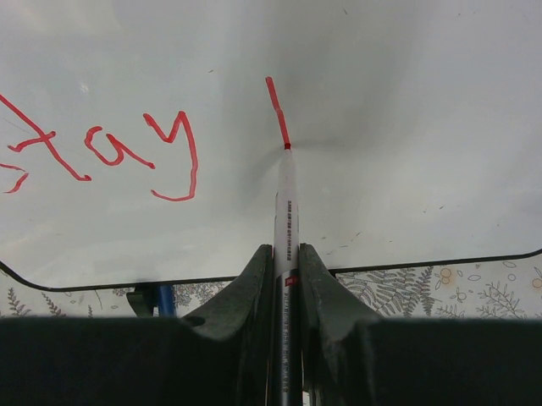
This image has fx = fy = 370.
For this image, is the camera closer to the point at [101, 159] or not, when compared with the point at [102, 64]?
no
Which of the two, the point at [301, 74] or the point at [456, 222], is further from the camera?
the point at [456, 222]
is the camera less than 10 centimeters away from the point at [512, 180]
no
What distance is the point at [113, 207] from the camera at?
about 22.6 centimeters
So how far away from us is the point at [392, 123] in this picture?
about 17.5 centimeters
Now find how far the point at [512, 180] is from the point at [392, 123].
about 9.3 centimeters
